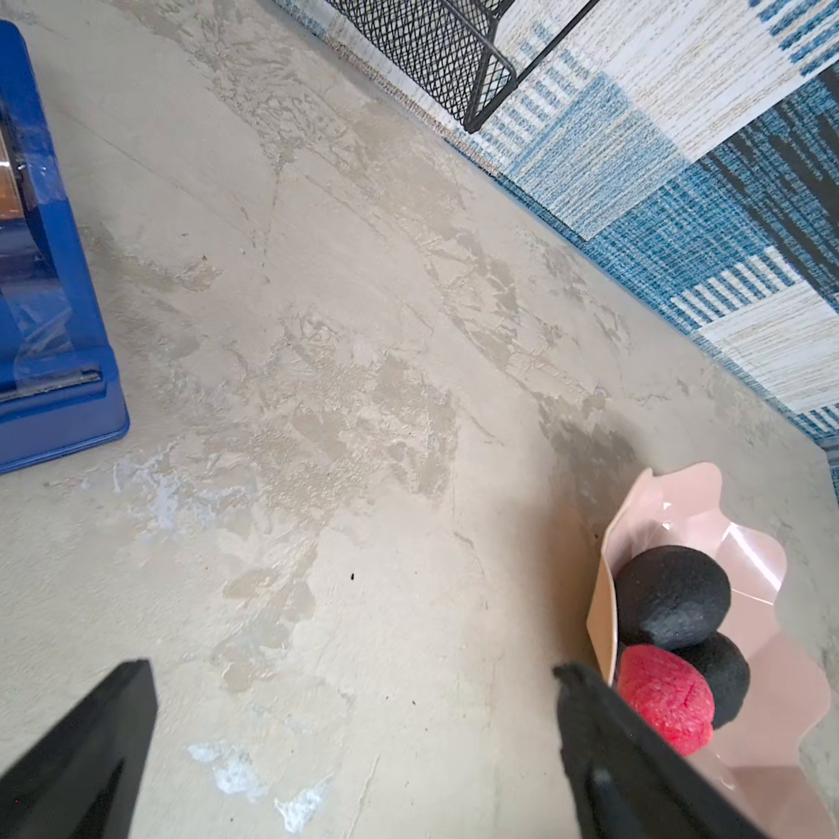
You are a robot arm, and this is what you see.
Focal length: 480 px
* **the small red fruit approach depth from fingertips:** 11.1 cm.
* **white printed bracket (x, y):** White printed bracket not visible.
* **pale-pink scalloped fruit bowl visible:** True.
